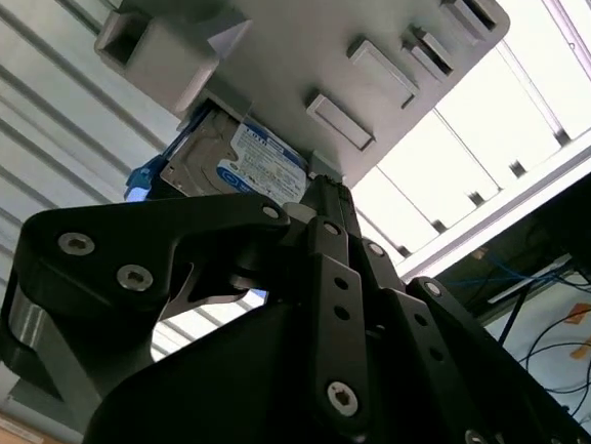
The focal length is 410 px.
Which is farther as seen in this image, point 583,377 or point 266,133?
point 583,377

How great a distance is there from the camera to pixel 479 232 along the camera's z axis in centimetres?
36.6

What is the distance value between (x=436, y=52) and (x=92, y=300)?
0.871 ft

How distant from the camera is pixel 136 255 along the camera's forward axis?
0.08m

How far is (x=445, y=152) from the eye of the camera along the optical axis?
32.9cm

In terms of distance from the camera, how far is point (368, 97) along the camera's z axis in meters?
0.30

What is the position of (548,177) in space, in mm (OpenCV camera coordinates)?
(213, -37, 337)

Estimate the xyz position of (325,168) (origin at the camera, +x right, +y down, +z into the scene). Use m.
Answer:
(0.023, -0.042, 0.320)

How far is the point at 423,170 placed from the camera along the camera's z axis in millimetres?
338

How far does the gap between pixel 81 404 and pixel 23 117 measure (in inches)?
13.21

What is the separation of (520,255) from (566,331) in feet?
0.99

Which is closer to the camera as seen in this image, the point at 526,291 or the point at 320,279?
the point at 320,279

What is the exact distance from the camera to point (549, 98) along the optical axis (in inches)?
12.01

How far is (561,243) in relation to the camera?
1079 millimetres

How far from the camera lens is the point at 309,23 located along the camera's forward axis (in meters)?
0.28

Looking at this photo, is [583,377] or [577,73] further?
[583,377]

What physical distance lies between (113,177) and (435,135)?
273 mm

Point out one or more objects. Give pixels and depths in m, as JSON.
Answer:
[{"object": "holder", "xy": [309, 45], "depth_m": 0.286}]
